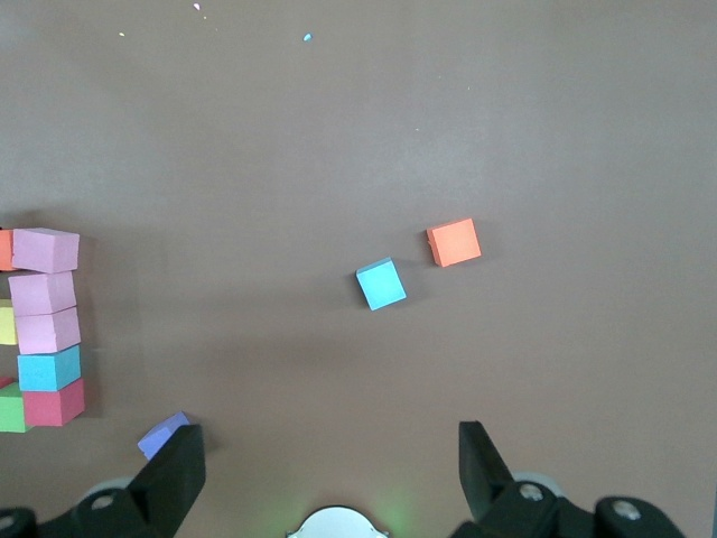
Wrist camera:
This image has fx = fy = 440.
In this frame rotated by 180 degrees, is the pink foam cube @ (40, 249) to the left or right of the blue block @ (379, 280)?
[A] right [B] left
[A] right
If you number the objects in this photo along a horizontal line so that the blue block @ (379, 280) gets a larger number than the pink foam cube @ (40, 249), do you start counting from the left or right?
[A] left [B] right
[A] left
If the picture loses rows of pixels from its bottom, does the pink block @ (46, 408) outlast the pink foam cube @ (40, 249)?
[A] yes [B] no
[B] no
